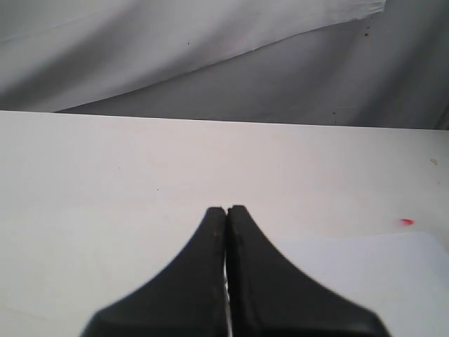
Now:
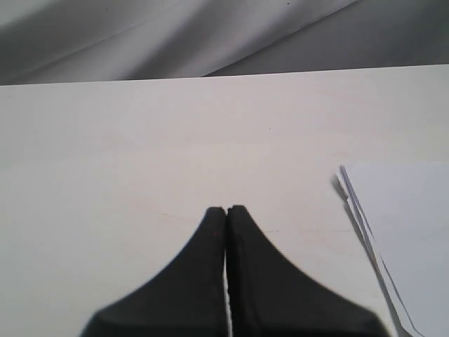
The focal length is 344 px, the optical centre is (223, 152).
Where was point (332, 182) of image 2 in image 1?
hidden
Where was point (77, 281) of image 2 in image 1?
out of view
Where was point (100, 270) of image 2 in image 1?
out of view
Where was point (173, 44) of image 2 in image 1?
[60, 65]
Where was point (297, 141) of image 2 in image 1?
[184, 207]
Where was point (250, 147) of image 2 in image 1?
[133, 214]
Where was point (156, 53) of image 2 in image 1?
[39, 72]
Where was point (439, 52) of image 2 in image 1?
[317, 104]
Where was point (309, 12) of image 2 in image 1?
[208, 55]
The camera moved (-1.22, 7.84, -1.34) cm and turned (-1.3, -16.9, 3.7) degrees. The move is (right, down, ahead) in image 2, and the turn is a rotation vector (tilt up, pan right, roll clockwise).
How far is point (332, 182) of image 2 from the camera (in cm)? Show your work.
In image 1: hidden, so can't triangulate
Estimated depth ≈ 40.2 cm
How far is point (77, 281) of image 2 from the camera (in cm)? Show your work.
In image 1: out of view, so can't triangulate
Estimated depth ≈ 30.6 cm
